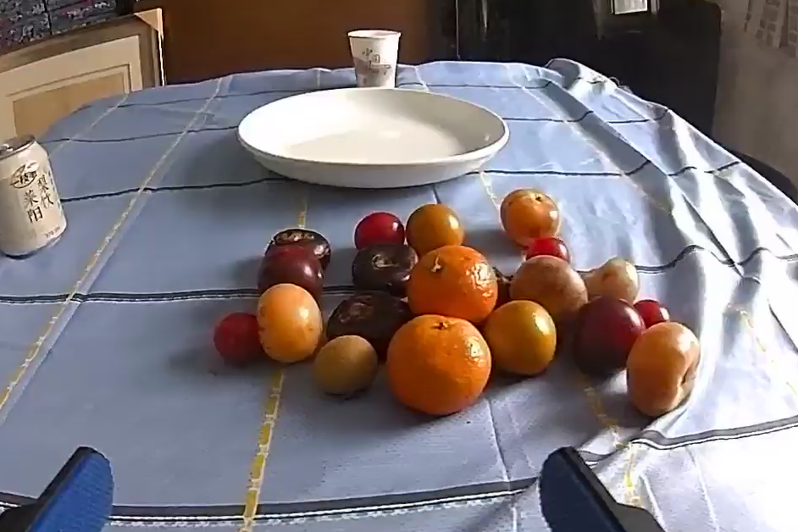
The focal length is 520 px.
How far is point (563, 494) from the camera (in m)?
0.095
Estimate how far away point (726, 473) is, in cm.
17.2
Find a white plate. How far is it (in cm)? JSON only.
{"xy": [371, 138], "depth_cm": 52.8}
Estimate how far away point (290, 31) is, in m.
1.372
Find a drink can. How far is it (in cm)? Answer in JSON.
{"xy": [13, 176], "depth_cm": 34.8}
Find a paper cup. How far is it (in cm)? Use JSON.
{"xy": [371, 46], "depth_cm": 64.7}
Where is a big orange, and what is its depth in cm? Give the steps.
Location: (437, 356)
Endpoints: (387, 356), (489, 375)
Size in pixels = sqrt((489 - 387)^2 + (375 - 356)^2) = 104 px
Actual size ≈ 4.6 cm
Depth = focal length * actual size / size in pixels = 520 * 4.6 / 104 = 23.0 cm
